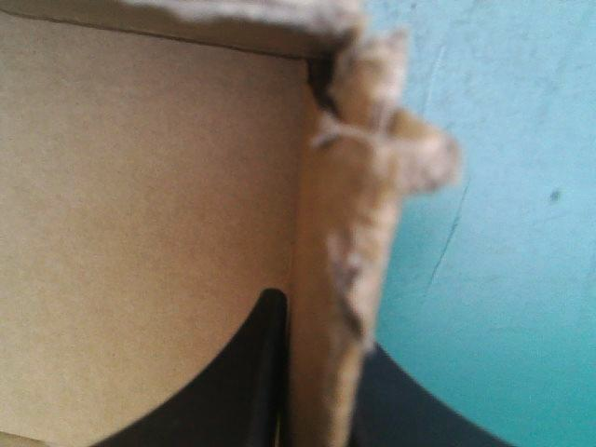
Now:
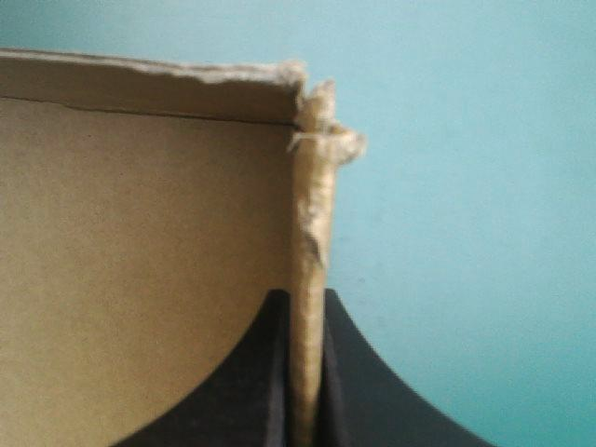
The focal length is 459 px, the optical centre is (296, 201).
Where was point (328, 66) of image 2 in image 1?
out of view
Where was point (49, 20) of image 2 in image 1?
out of view
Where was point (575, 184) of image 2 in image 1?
out of view
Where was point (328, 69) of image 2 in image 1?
out of view
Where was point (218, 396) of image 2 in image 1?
on the gripper
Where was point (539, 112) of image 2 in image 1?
out of view
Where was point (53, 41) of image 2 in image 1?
out of view
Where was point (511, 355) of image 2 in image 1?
out of view
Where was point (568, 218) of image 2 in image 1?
out of view
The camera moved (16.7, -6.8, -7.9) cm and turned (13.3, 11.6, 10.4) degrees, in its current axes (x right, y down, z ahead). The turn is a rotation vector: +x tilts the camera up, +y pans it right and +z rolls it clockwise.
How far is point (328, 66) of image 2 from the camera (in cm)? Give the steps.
In image 1: out of view, so can't triangulate
Estimated depth ≈ 29.0 cm
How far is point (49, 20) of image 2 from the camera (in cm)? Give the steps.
In image 1: out of view, so can't triangulate
Estimated depth ≈ 26.7 cm
